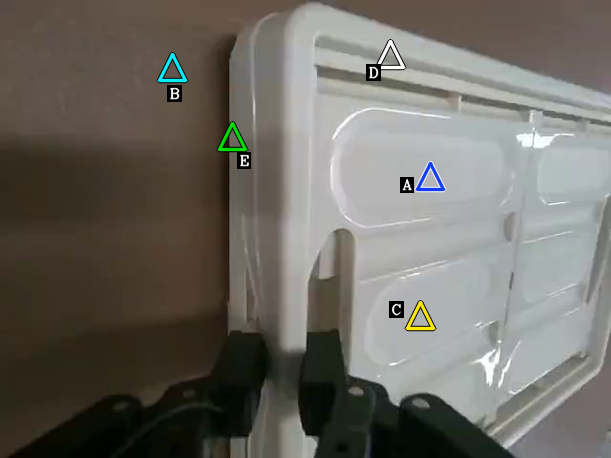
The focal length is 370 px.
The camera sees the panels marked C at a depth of twenty-two centimetres.
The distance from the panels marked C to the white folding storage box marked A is eight centimetres.
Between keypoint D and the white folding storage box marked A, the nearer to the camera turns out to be keypoint D.
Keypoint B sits fifteen centimetres from the camera.
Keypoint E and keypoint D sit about seven centimetres from each other.
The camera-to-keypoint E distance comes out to sixteen centimetres.
